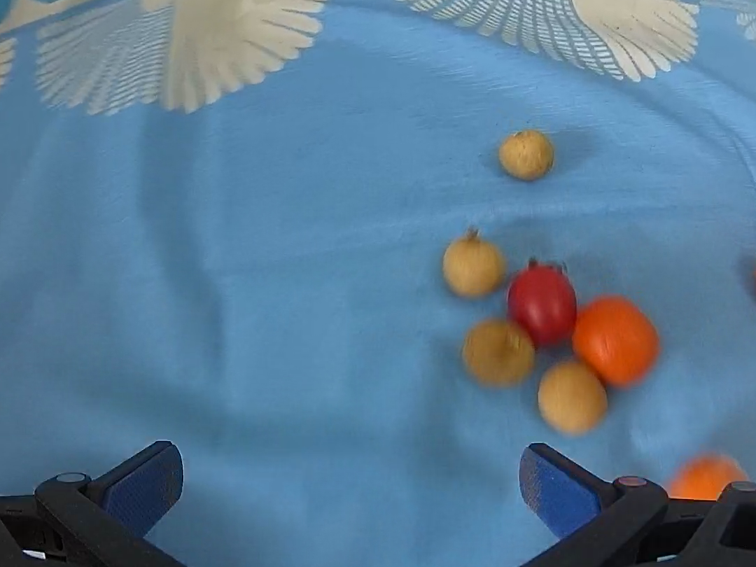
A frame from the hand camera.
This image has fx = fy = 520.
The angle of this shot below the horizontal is 63 deg.
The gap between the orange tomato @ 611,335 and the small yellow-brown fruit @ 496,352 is 0.017 metres.
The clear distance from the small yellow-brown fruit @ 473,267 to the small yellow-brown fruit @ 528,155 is 0.044 metres.
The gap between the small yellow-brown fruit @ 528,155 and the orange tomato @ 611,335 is 0.075 metres.
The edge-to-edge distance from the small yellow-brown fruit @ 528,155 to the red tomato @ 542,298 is 0.053 metres.
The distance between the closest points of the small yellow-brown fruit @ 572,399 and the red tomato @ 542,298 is 0.011 metres.
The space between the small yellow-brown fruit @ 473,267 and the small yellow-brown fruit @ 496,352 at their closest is 0.018 metres.
